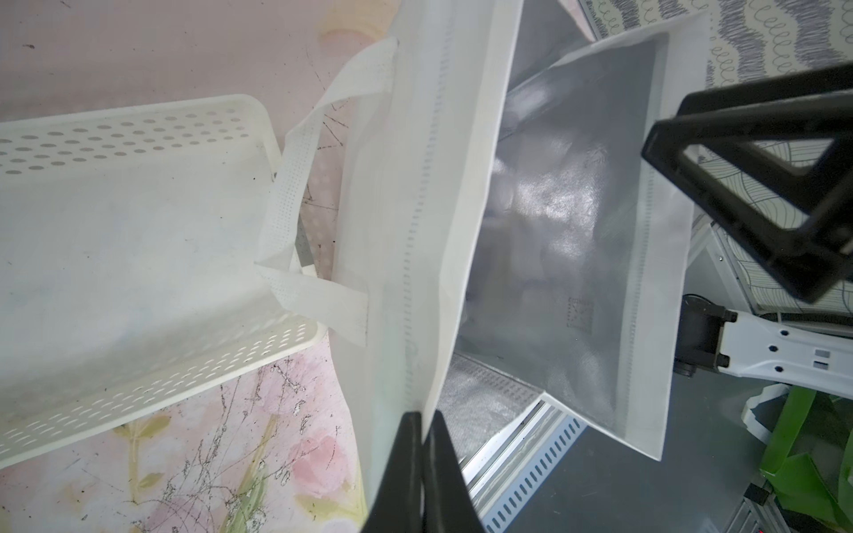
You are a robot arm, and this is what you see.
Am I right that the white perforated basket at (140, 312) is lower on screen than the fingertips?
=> No.
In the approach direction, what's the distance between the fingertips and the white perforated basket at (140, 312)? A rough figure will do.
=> 18 cm.
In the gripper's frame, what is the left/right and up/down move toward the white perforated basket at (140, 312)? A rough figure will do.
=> Left: 28 cm, then down: 9 cm.
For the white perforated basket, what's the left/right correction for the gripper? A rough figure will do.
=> Left: 28 cm.
